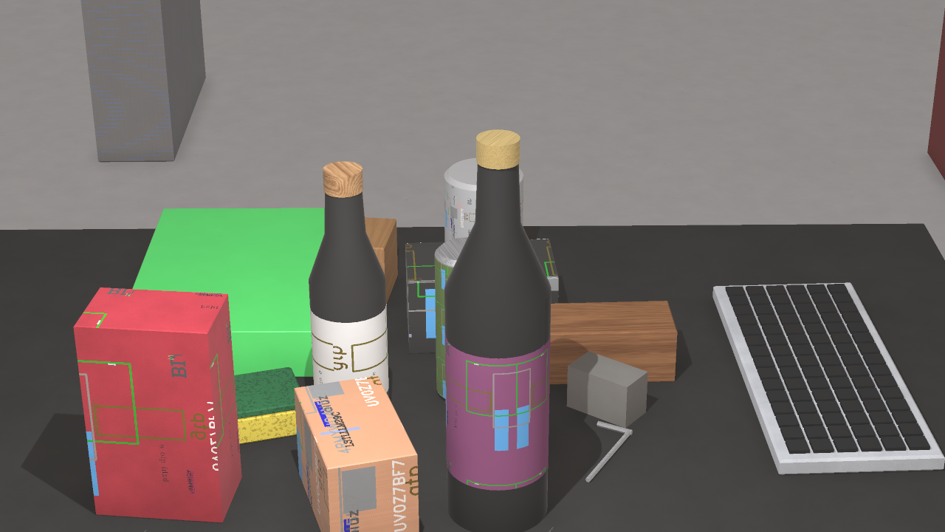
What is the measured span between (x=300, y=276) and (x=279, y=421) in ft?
0.672

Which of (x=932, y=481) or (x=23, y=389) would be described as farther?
(x=23, y=389)

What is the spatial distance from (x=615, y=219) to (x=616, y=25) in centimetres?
135.7

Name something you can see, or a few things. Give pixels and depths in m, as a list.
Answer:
- keyboard (823, 381): 1.449 m
- block (607, 389): 1.413 m

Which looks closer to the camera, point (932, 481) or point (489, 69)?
point (932, 481)

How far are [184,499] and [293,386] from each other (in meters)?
0.162

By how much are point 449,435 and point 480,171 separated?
0.684 feet

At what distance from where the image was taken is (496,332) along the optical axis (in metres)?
1.206

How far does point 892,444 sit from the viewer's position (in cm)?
136.1

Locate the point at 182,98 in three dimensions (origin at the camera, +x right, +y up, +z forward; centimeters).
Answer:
(-72.0, 41.6, 431.0)

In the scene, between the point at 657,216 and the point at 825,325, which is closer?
the point at 825,325

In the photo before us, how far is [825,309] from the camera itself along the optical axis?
1.563 metres

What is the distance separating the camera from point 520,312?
120.3 cm

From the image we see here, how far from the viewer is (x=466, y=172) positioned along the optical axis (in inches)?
63.47

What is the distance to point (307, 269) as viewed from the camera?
5.180 ft

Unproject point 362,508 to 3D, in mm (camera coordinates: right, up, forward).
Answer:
(-79, -174, 1244)

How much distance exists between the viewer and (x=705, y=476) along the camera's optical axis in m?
1.351

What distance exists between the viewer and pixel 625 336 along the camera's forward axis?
1.461 m
